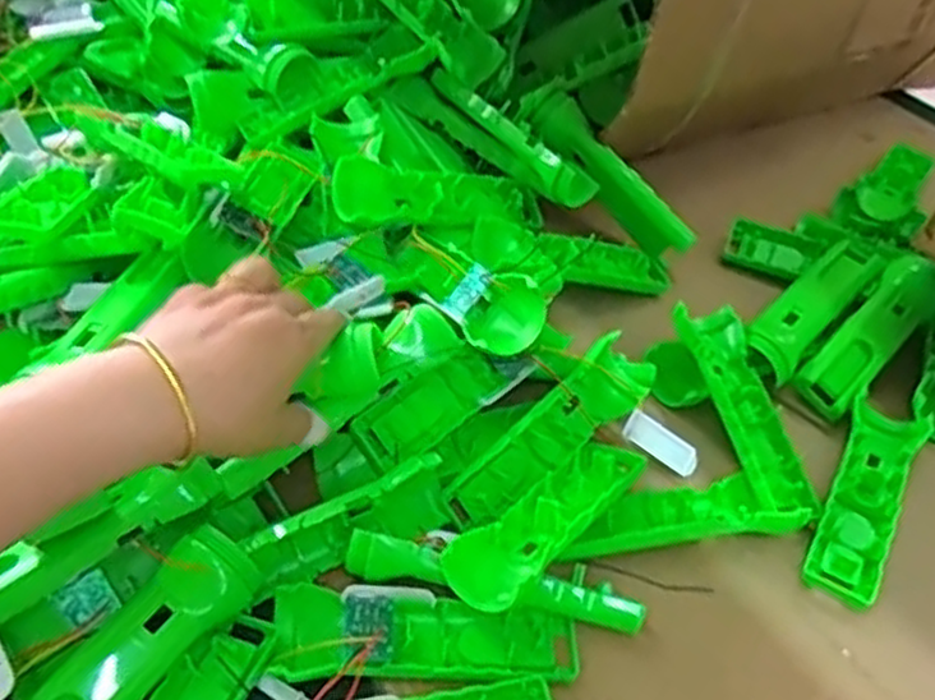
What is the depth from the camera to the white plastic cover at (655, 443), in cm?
58.5
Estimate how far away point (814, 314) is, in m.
0.665
